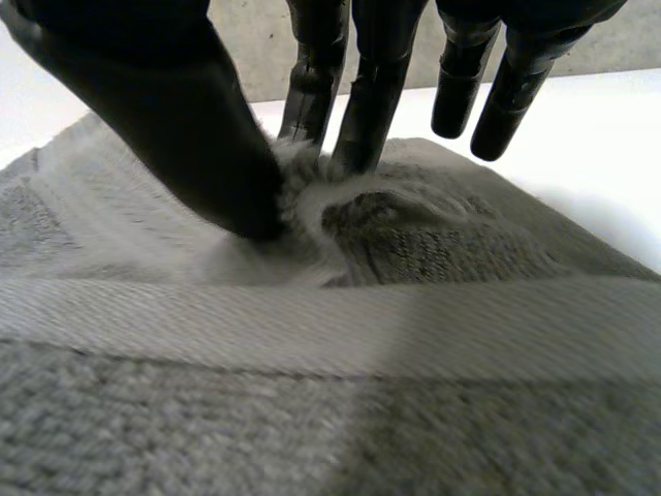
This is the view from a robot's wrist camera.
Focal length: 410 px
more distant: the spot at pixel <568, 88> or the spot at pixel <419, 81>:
The spot at pixel <419, 81>
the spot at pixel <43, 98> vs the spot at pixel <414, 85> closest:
The spot at pixel <414, 85>
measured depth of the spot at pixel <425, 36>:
533 mm
